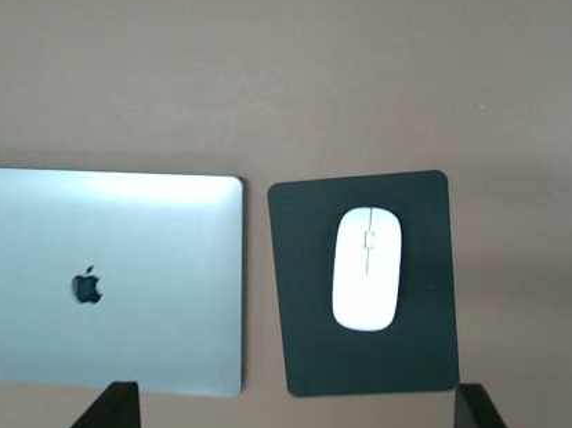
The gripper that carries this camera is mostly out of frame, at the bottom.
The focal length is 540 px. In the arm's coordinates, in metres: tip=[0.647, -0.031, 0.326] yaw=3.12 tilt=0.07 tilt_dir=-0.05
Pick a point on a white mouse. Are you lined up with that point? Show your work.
White mouse: at (370, 236)
Where the gripper would land: (345, 247)
Error right in the image ~ 0.023 m
Error up in the image ~ 0.008 m
Image right, in the arm's axes = (cos(yaw), sin(yaw)) = (cos(3.12), sin(3.12)) = (-1.000, 0.022)
Image up, in the arm's axes = (-sin(yaw), cos(yaw)) = (-0.022, -1.000)
Move = error right * image right + error up * image up = 0.023 * (-1.000, 0.022) + 0.008 * (-0.022, -1.000) = (-0.023, -0.007) m
Target = tip + move = (0.647, -0.031) + (-0.023, -0.007) = (0.624, -0.038) m
Length of the move = sqrt((-0.023)**2 + (-0.007)**2) = 0.024 m
Lined up (within 0.02 m)? 0.024 >= 0.02, so no
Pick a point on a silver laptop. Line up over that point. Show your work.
Silver laptop: at (82, 278)
Where the gripper would land: (345, 247)
Error right in the image ~ -0.251 m
Error up in the image ~ -0.028 m
Image right, in the arm's axes = (cos(yaw), sin(yaw)) = (cos(3.12), sin(3.12)) = (-1.000, 0.022)
Image up, in the arm's axes = (-sin(yaw), cos(yaw)) = (-0.022, -1.000)
Move = error right * image right + error up * image up = -0.251 * (-1.000, 0.022) + (-0.028) * (-0.022, -1.000) = (0.252, 0.022) m
Target = tip + move = (0.647, -0.031) + (0.252, 0.022) = (0.899, -0.009) m
Length of the move = sqrt(0.252**2 + 0.022**2) = 0.253 m
Lined up before moving (within 0.02 m)? 0.253 >= 0.02, so no
